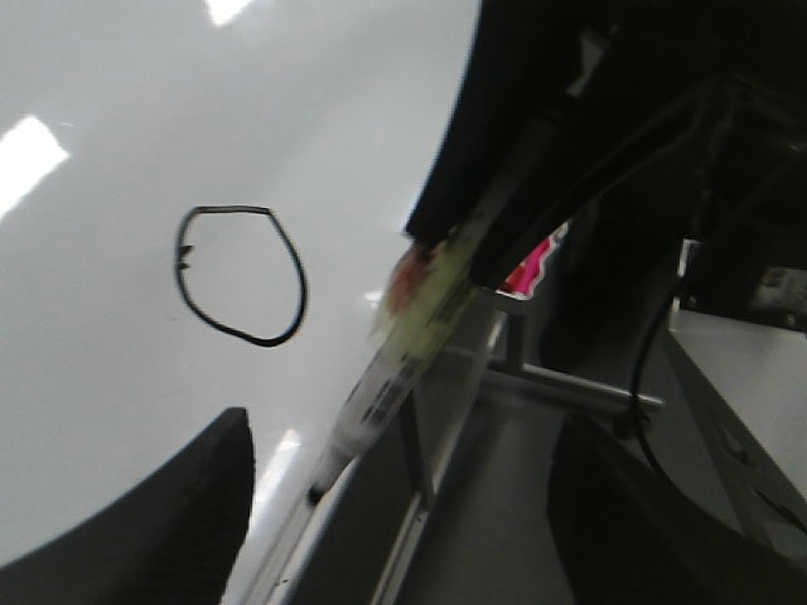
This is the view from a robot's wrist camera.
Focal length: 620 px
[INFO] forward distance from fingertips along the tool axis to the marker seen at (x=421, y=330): 6.3 centimeters
